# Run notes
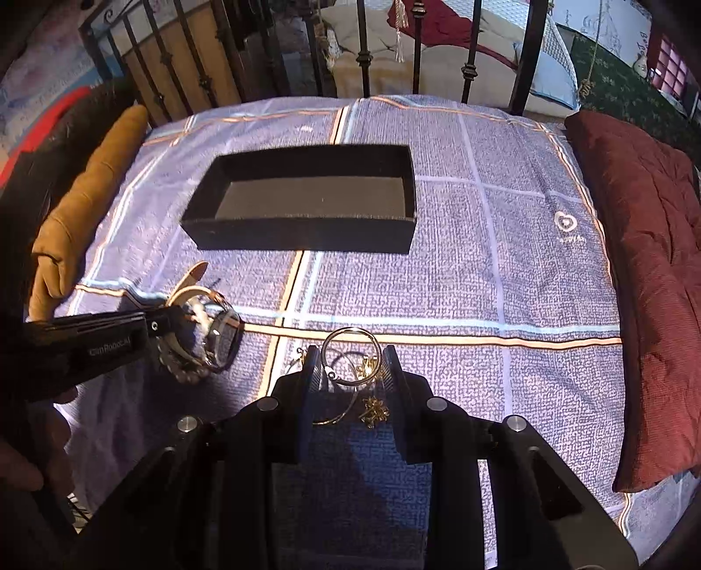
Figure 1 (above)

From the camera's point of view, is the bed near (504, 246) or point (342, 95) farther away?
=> Of point (342, 95) and the bed near (504, 246), the one farther from the camera is point (342, 95).
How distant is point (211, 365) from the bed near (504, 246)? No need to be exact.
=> The straight-line distance between the bed near (504, 246) and point (211, 365) is 255 mm.
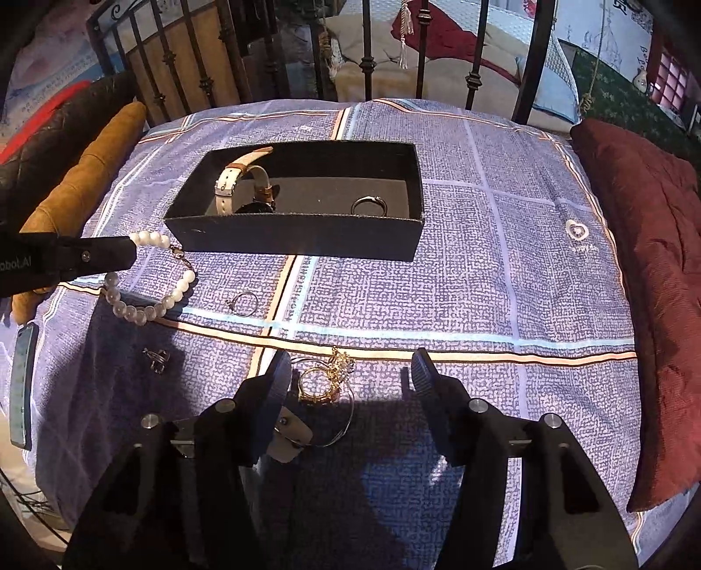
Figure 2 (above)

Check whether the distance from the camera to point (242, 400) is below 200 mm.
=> Yes.
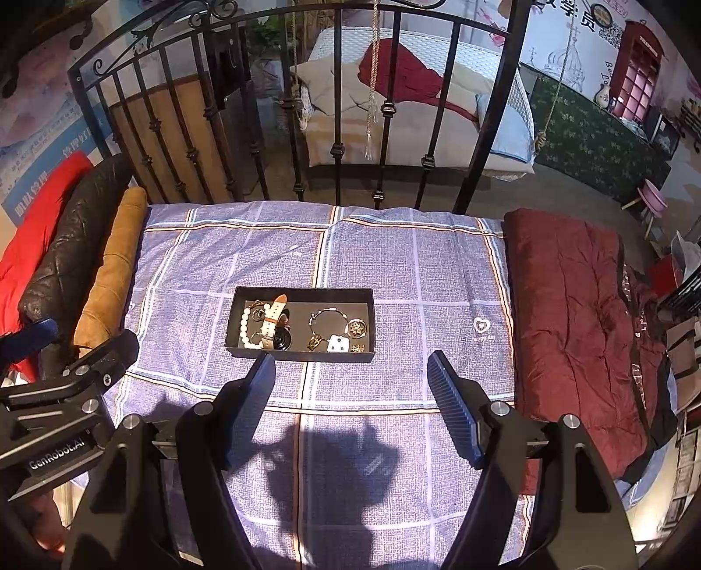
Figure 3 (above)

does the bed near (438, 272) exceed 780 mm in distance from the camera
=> No.
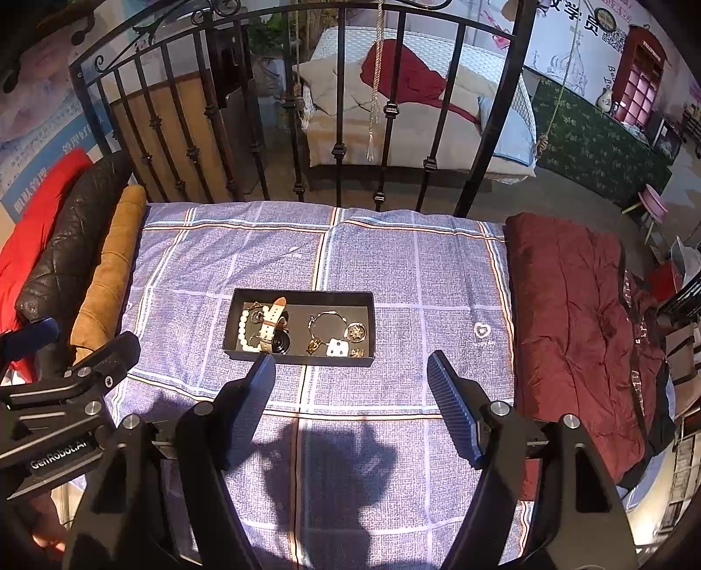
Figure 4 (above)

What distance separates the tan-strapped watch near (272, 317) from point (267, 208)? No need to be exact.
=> The Euclidean distance from the tan-strapped watch near (272, 317) to point (267, 208) measures 274 mm.
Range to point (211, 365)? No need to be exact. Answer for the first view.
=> The distance from the camera to point (211, 365) comes out to 164 mm.
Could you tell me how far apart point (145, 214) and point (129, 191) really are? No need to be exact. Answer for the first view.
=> A string stretched from point (145, 214) to point (129, 191) would measure 93 mm.
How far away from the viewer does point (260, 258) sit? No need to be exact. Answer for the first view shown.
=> Relative to the camera, point (260, 258) sits at a depth of 226 mm.
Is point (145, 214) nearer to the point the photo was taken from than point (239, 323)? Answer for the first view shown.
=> No.
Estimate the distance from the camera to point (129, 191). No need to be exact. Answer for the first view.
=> Point (129, 191) appears at a camera distance of 290 mm.
